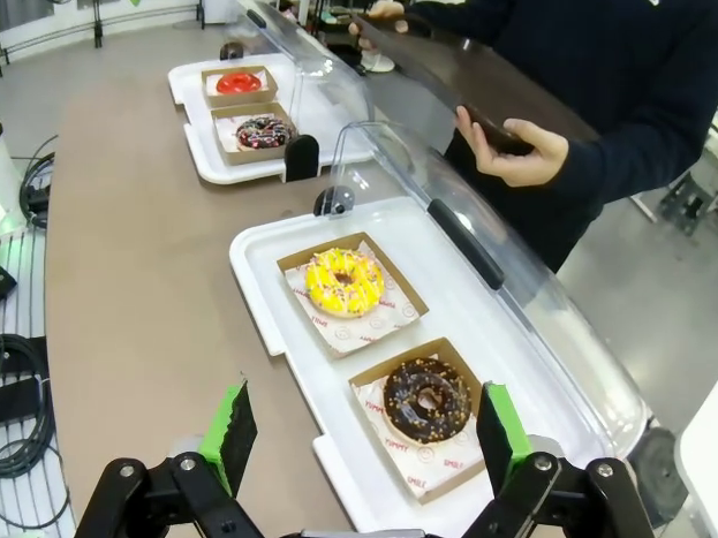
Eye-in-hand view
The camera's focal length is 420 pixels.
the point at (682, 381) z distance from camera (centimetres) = 166
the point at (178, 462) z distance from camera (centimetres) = 9
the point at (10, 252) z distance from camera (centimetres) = 61
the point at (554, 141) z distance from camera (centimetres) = 38
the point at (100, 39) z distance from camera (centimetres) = 270
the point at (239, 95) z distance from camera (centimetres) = 73
